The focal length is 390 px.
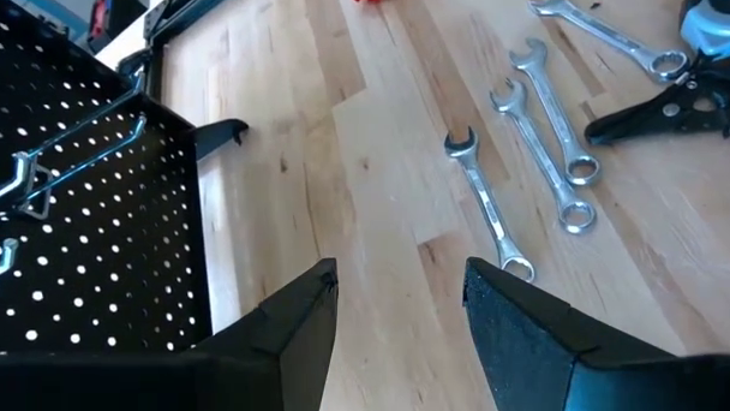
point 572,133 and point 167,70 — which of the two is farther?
point 167,70

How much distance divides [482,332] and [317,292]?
0.138 feet

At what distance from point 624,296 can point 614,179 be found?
7.8cm

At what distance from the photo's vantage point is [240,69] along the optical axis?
0.53 meters

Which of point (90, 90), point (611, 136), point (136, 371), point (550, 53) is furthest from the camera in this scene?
point (90, 90)

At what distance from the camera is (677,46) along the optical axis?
269 millimetres

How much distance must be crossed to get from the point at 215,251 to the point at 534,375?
0.40 m

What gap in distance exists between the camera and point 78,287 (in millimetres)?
276

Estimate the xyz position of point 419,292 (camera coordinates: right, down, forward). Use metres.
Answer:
(0.042, 0.067, 0.297)

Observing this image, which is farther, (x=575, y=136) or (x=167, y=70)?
(x=167, y=70)

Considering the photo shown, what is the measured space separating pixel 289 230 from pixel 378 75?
181 millimetres

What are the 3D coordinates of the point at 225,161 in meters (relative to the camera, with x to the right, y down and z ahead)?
(-0.168, -0.053, 0.470)

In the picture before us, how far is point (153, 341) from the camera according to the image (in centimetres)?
30.9

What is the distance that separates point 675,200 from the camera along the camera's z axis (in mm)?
238

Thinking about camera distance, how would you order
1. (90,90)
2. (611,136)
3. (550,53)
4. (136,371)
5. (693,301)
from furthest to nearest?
1. (90,90)
2. (550,53)
3. (611,136)
4. (693,301)
5. (136,371)

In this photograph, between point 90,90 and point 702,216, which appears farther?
point 90,90

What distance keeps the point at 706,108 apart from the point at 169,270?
43.2 cm

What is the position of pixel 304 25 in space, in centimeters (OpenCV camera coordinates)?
(-7.6, -22.6, 49.1)

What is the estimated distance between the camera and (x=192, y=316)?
0.36 metres

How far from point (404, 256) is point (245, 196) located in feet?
0.68

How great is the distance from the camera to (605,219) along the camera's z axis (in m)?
0.25

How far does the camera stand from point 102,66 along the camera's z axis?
1.250 feet

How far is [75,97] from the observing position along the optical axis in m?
0.35
